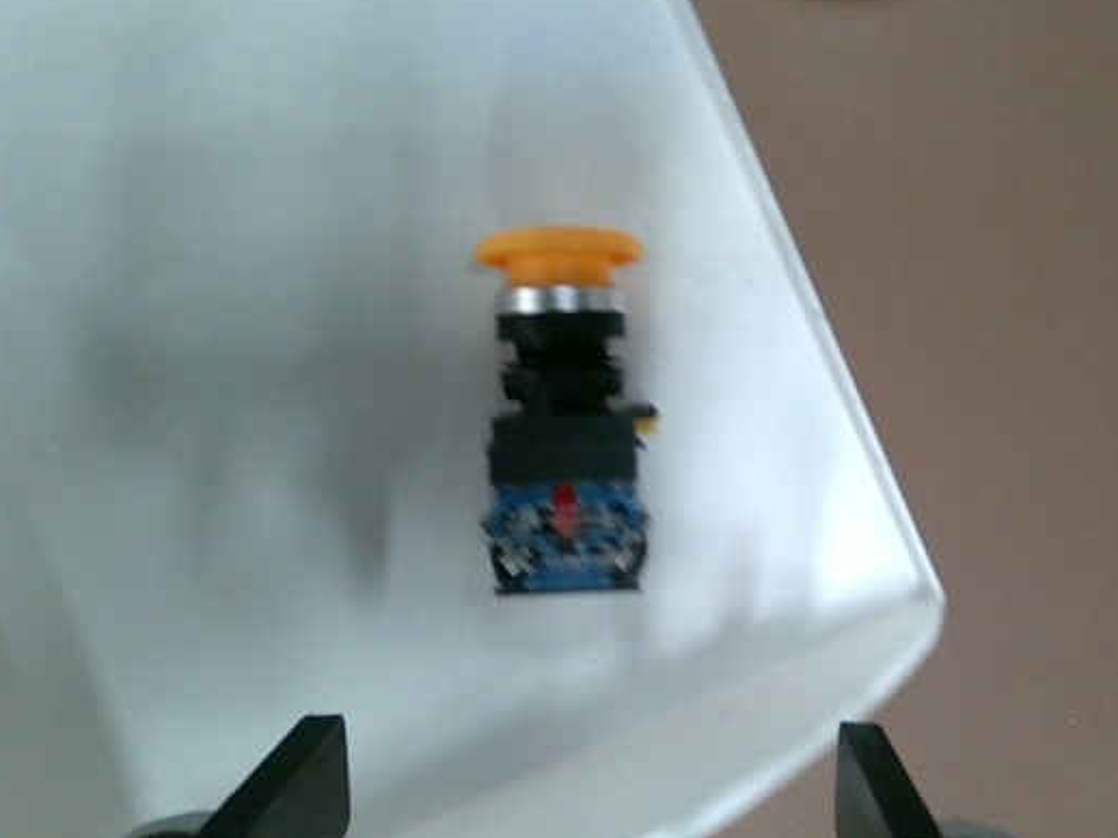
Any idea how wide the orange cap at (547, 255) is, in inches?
0.5 in

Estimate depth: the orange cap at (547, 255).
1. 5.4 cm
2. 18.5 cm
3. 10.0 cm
2. 18.5 cm

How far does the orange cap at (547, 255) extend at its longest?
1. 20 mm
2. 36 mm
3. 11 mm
2. 36 mm

